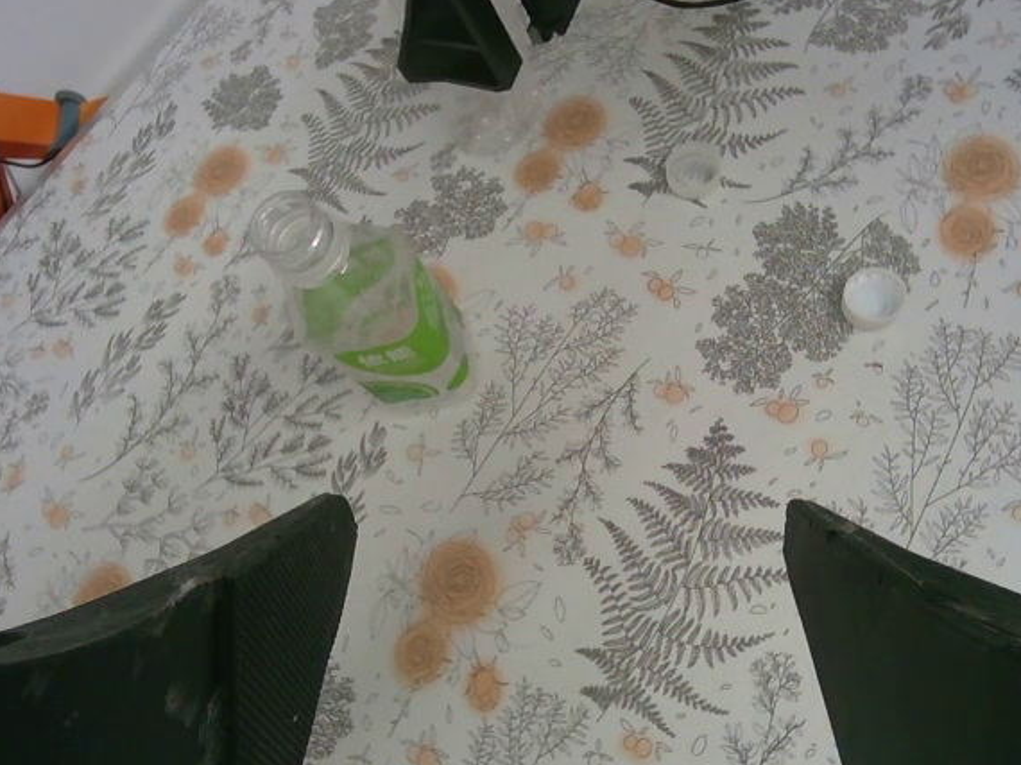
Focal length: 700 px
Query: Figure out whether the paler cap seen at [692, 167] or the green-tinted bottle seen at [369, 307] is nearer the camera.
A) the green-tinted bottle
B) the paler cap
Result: A
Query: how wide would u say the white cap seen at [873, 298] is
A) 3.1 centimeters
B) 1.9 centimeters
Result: A
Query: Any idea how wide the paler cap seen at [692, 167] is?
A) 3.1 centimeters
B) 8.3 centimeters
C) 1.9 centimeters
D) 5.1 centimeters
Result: A
